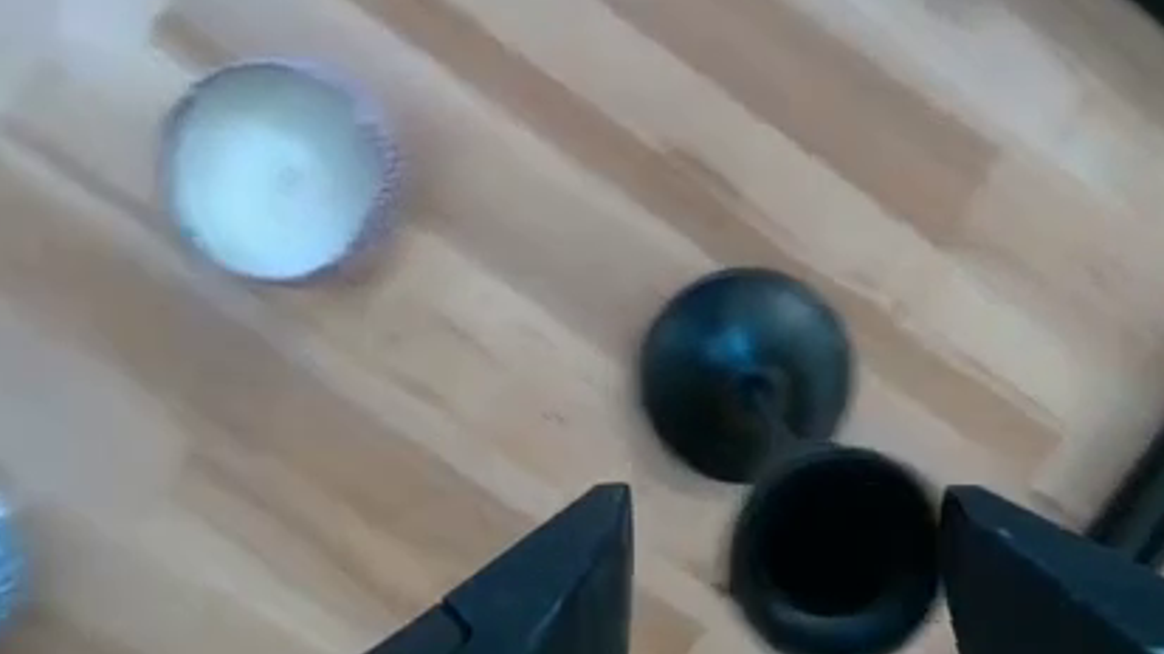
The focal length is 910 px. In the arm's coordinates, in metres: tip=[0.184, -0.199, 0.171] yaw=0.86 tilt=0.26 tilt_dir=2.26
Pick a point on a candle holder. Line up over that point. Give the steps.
Candle holder: at (745, 362)
Going straight down, the gripper lands at: (786, 475)
Gap right in the picture ≈ 0.006 m (as if seen from straight overhead; perspective puts the point's pixel left of the landing spot)
Gap up in the picture ≈ -0.001 m
Picture right, in the arm's axes = (cos(yaw), sin(yaw)) = (cos(0.86), sin(0.86)) = (0.652, 0.758)
Picture up, in the arm's axes = (-sin(yaw), cos(yaw)) = (-0.758, 0.652)
Move = gap right * picture right + gap up * picture up = 0.006 * (0.652, 0.758) + (-0.001) * (-0.758, 0.652) = (0.005, 0.004) m
Target = tip + move = (0.184, -0.199) + (0.005, 0.004) = (0.189, -0.195) m
Distance to move = sqrt(0.005^2 + 0.004^2) = 0.006 m
Lined up already (within 0.02 m)? 0.006 < 0.02, so yes
